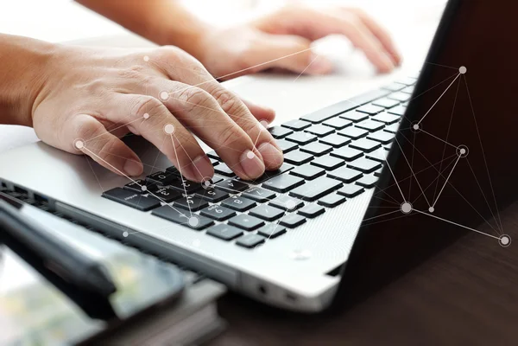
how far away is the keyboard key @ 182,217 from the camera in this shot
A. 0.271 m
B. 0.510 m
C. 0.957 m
B
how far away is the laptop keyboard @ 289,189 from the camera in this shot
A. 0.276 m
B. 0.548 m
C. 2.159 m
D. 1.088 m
B
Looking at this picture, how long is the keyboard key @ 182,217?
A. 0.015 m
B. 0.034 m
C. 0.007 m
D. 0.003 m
B
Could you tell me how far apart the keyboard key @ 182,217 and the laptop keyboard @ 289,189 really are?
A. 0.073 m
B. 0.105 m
A
